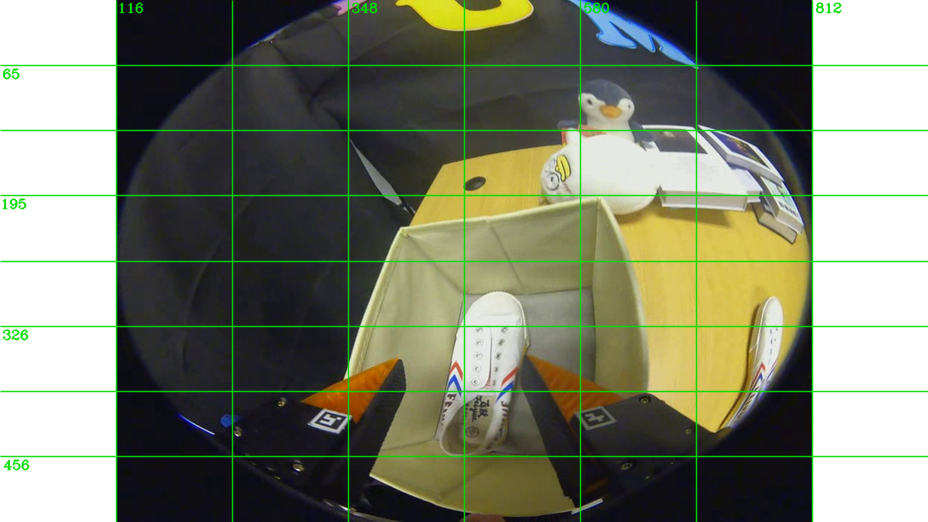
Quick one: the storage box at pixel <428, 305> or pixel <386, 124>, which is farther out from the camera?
It would be pixel <386, 124>.
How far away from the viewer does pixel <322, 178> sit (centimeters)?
I'd estimate 63.6 cm.
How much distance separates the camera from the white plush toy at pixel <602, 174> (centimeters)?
About 27.8 cm.
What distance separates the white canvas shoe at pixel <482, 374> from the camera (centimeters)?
Close to 23.8 cm.
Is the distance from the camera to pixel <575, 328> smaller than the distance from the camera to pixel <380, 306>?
No.
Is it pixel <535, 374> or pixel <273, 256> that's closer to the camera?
It's pixel <535, 374>.
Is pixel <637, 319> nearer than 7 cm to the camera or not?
No.
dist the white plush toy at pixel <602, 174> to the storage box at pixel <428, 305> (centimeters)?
Approximately 31.5 cm.
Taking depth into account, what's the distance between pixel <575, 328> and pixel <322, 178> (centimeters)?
About 81.7 cm, straight-line.
